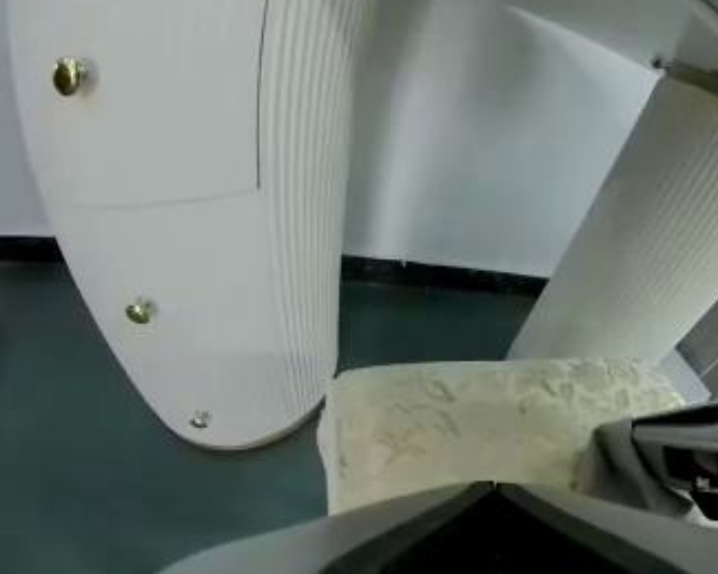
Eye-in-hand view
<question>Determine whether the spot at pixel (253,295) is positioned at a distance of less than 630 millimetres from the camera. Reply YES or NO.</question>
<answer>YES</answer>
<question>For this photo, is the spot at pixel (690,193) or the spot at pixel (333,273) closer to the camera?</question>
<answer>The spot at pixel (690,193)</answer>
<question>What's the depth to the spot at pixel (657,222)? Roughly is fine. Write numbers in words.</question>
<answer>Three hundred thirty-one millimetres</answer>
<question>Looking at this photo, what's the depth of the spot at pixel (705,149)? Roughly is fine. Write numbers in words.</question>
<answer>Two hundred forty-eight millimetres</answer>
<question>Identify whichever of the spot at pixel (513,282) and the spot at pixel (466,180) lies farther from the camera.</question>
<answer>The spot at pixel (513,282)</answer>
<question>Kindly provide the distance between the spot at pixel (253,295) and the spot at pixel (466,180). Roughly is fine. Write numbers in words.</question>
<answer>Five hundred eighty-three millimetres</answer>
